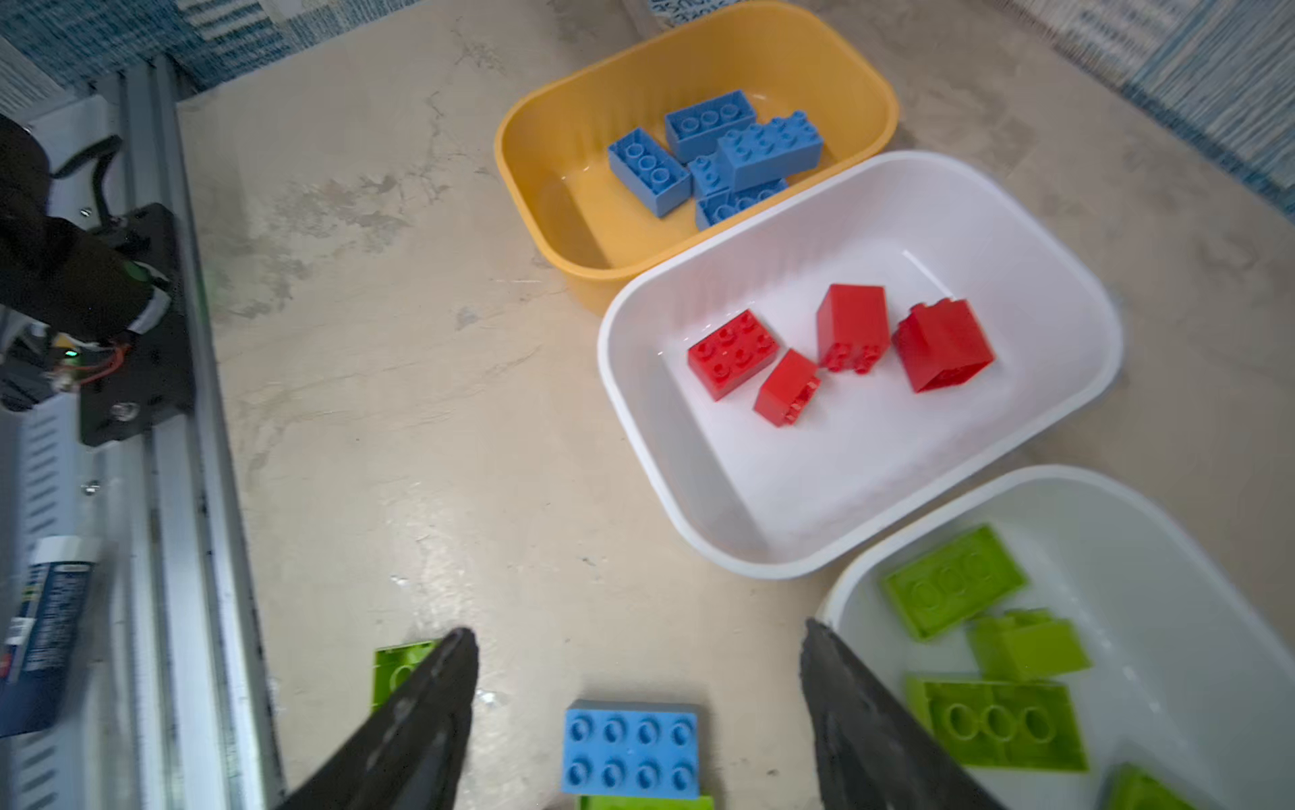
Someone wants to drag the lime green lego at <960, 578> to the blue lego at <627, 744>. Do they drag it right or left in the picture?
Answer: left
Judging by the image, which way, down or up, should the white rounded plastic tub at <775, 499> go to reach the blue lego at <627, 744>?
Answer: down
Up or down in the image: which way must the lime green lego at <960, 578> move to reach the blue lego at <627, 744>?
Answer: down
